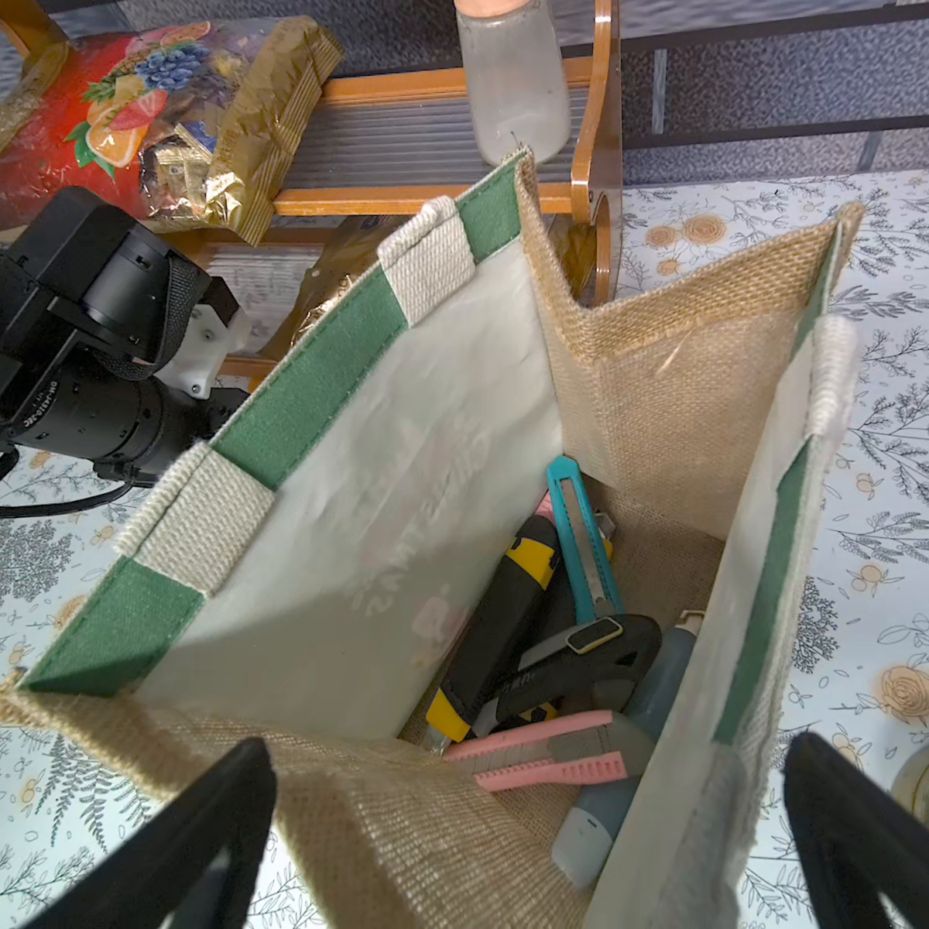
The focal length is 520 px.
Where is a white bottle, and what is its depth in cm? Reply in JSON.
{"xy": [508, 36], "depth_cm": 29.1}
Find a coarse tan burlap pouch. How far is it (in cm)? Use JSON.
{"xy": [688, 385], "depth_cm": 22.3}
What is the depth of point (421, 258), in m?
0.210
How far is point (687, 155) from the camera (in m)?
0.559
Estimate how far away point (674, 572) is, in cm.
36.2
